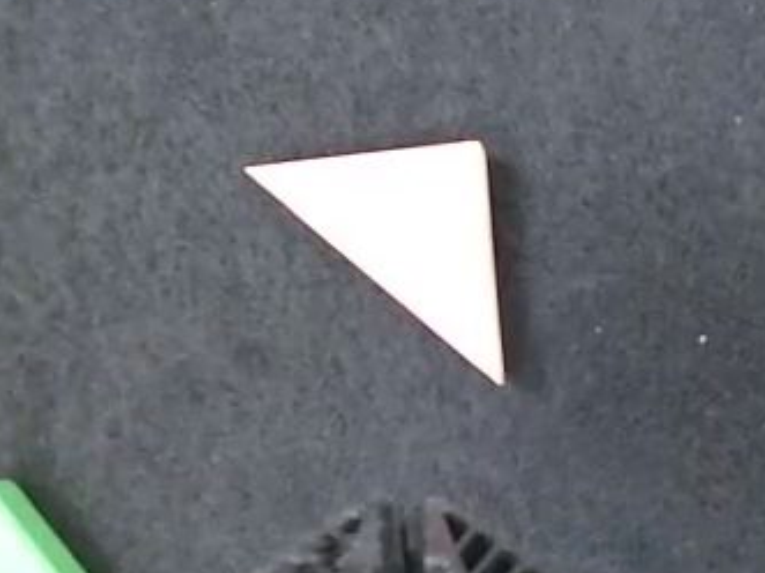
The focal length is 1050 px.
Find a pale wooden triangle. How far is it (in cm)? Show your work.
Pixel: (407, 236)
Edge pixels: (372, 279), (483, 146)
Apparent span = sqrt((483 - 372)^2 + (279 - 146)^2) = 173 px
Physical span ≈ 2.7 cm
Distance from the camera = focal length * physical span / apparent span = 1050 * 2.7 / 173 = 16.4 cm
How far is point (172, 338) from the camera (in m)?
0.166
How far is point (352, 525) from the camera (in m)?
0.124
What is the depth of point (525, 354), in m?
0.161
